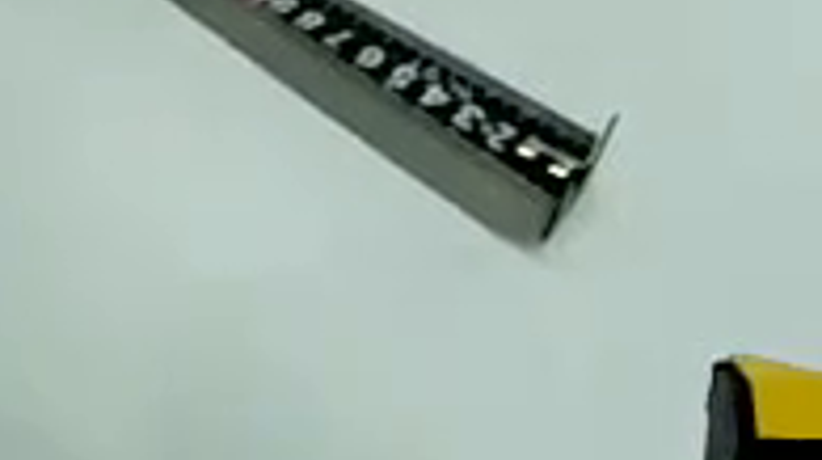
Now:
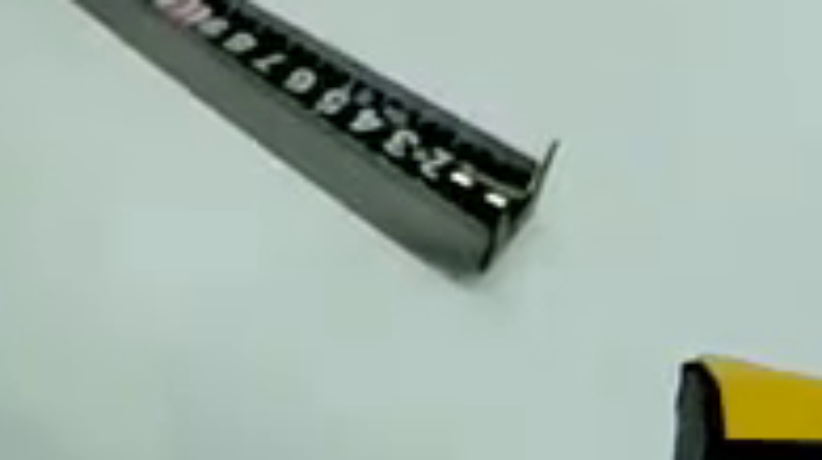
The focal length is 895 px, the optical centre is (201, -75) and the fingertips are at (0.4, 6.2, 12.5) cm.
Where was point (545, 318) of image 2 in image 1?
[599, 290]
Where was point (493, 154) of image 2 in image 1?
[555, 129]
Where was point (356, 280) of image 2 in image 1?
[417, 253]
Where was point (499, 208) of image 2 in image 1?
[561, 179]
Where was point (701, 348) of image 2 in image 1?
[733, 347]
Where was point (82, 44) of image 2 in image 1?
[147, 20]
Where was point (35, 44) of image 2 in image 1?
[97, 19]
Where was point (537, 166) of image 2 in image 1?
[596, 140]
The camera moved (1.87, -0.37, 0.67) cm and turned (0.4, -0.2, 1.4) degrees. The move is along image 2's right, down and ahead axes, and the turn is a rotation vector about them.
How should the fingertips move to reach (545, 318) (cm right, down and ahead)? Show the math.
Match in image 1: (599, 290)
Lens distortion: too large to triangulate
Depth: about 16.0 cm
Right of the camera: about 7.0 cm
Down from the camera: about 8.0 cm
From the fingertips = (right, down, depth) - fingertips = (7.0, 8.0, 16.0) - (0.4, 6.2, 12.5) = (6.6, 1.8, 3.5) cm
Between the fingers? no
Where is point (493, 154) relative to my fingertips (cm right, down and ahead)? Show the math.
Match in image 1: (555, 129)
Lens distortion: too large to triangulate
Depth: about 18.2 cm
Right of the camera: about 6.3 cm
Down from the camera: about 5.0 cm
From the fingertips = (right, down, depth) - fingertips = (6.3, 5.0, 18.2) - (0.4, 6.2, 12.5) = (5.9, -1.2, 5.7) cm
Between the fingers? no
